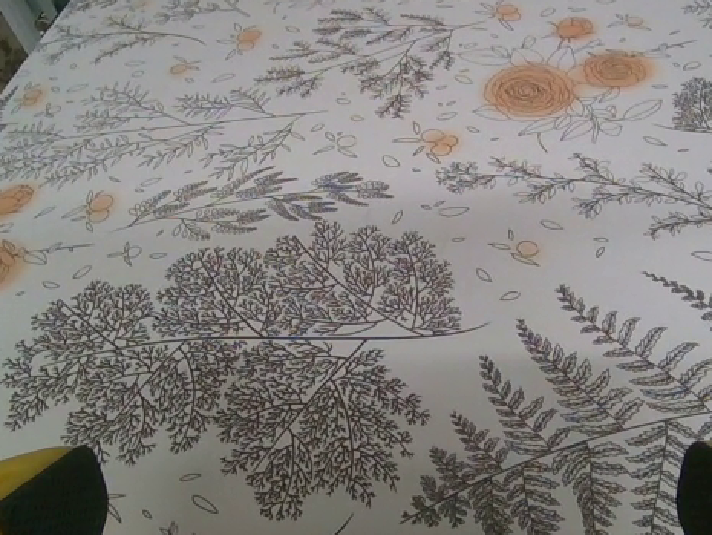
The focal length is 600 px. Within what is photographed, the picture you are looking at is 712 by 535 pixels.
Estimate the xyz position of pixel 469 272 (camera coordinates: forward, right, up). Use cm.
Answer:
(20.5, 3.9, -0.2)

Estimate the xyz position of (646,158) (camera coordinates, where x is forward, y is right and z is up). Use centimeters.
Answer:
(22.6, 11.4, 4.2)

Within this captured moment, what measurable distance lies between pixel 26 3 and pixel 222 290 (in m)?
0.33

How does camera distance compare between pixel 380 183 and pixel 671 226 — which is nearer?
pixel 671 226

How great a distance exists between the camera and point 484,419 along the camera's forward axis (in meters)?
0.17

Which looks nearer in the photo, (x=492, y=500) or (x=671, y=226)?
(x=492, y=500)

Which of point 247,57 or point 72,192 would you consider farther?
point 247,57

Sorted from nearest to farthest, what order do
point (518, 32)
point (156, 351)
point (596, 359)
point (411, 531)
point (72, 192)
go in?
point (411, 531) < point (596, 359) < point (156, 351) < point (72, 192) < point (518, 32)

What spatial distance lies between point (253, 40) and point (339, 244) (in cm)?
16.1

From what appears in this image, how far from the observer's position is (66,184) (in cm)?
26.7

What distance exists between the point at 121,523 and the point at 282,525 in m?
0.05

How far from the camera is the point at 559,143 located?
0.24 meters

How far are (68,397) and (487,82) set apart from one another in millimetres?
214

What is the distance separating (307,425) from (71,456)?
3.81 inches

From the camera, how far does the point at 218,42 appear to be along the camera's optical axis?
32.7 centimetres

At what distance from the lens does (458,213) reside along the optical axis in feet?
0.73

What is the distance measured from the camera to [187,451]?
0.18 m

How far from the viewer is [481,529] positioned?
0.15 metres

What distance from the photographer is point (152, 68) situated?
0.32m

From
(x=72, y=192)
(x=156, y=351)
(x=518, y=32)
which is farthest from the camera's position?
(x=518, y=32)

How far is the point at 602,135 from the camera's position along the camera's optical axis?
238mm

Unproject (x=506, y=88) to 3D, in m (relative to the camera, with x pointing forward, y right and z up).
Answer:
(0.266, 0.068, 0.081)

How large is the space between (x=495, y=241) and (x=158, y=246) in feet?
0.42
